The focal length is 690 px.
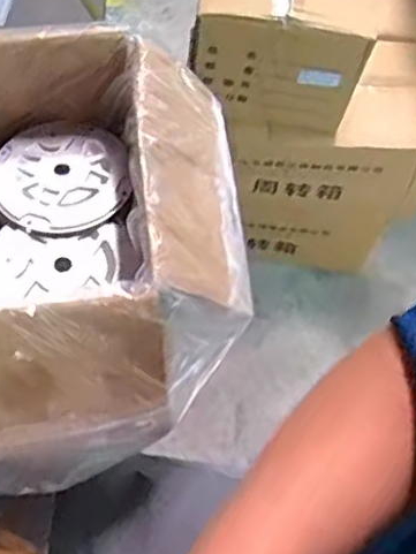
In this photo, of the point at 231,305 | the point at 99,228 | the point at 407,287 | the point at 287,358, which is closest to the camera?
the point at 231,305

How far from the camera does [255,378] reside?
1.387 metres

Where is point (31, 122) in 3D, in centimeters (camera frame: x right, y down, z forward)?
(-17.8, -15.5, 66.6)

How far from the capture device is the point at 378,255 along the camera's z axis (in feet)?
5.041

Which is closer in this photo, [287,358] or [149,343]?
[149,343]

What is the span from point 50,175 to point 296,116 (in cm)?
55.4

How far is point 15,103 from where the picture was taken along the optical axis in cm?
64.5

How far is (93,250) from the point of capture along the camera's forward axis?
0.609m

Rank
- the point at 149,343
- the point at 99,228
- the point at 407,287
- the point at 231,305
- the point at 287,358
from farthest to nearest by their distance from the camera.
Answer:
the point at 407,287
the point at 287,358
the point at 99,228
the point at 231,305
the point at 149,343

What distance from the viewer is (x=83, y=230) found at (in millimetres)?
618

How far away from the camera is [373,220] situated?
151.0 cm

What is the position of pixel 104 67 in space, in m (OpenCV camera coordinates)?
(-0.094, -0.191, 0.602)

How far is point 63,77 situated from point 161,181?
176 mm

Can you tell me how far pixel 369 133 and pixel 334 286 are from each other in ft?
1.588

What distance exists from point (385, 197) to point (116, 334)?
111.8cm

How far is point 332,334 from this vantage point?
1.470m

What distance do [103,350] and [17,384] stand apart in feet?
0.217

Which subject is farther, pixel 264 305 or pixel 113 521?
pixel 264 305

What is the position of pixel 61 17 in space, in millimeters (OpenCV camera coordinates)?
(-197, -350, 877)

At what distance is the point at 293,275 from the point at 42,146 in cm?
89.6

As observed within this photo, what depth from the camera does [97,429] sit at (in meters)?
0.521

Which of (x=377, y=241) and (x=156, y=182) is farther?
(x=377, y=241)

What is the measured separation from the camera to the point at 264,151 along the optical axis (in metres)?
1.139
